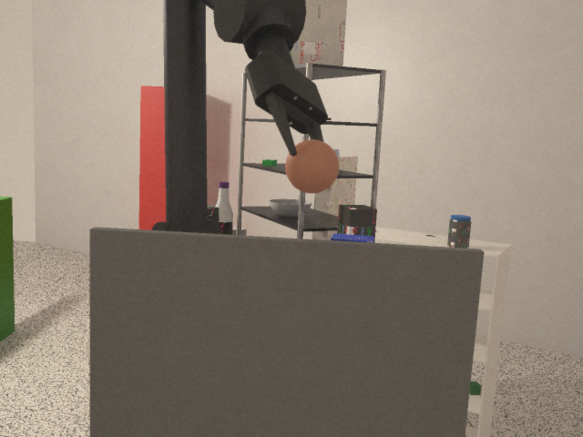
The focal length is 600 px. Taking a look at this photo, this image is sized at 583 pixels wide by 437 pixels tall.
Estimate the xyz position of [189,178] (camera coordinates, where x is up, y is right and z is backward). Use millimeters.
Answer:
(68, -175, -1013)

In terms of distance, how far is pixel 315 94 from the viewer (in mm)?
826

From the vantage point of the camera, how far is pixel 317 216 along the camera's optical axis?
176.3 centimetres

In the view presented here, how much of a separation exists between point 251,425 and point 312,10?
44.38 inches

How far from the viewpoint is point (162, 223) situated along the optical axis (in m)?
1.018

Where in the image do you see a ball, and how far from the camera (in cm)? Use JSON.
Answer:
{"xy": [312, 167], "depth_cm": 71.4}

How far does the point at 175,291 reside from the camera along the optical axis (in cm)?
85.2

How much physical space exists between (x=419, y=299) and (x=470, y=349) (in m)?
0.101

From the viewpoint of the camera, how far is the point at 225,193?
175.4 centimetres

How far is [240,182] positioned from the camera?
6.116ft

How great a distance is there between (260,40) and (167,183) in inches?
12.55

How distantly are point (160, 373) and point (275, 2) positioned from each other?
1.847ft

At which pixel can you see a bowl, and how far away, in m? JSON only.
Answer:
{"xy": [287, 208], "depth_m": 1.693}

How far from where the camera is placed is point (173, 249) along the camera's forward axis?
2.765 feet

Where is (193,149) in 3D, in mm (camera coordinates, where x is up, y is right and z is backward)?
(117, -167, -1013)

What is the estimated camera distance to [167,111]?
39.94 inches

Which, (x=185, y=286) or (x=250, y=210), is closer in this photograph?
(x=185, y=286)

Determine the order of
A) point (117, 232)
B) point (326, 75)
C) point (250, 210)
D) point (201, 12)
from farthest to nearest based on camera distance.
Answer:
point (250, 210), point (326, 75), point (201, 12), point (117, 232)

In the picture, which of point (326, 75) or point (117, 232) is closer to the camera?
point (117, 232)
